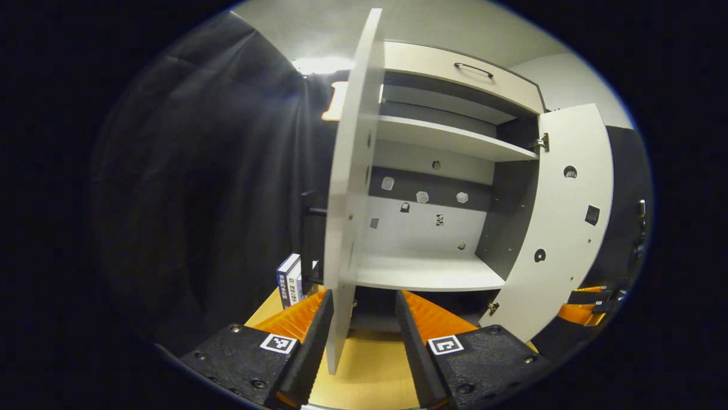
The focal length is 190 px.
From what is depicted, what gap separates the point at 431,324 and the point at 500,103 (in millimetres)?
624

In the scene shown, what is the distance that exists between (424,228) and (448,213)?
12.0cm

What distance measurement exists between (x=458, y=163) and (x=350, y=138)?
64.7 cm

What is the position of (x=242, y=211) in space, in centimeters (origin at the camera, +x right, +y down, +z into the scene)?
(-55.2, 3.2, 73.6)

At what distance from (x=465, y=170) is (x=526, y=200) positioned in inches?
11.52

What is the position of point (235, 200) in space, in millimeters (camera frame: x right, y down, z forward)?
(-556, -25, 686)

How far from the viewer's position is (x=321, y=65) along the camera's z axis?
3.035 feet

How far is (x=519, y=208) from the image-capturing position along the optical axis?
17.96 inches

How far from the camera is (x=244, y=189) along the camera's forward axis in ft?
2.401

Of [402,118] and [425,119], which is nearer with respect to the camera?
[402,118]

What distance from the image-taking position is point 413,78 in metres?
0.382

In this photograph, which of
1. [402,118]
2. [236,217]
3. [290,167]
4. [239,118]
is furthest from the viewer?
[290,167]

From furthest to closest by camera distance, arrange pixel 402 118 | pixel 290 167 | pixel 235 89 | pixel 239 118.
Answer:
pixel 290 167 → pixel 239 118 → pixel 235 89 → pixel 402 118

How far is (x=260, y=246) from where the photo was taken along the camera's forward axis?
86.6 cm

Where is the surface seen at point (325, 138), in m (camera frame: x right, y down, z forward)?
(-0.213, -0.419, 0.991)

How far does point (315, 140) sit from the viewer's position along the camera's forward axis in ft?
3.268

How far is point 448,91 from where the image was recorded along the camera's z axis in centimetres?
41.4

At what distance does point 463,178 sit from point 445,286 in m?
0.463

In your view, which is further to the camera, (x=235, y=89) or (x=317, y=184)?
(x=317, y=184)

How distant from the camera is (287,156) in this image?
96.4 centimetres

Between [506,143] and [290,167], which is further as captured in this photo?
[290,167]

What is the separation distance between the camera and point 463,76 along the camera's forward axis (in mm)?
339

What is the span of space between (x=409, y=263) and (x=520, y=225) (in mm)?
403
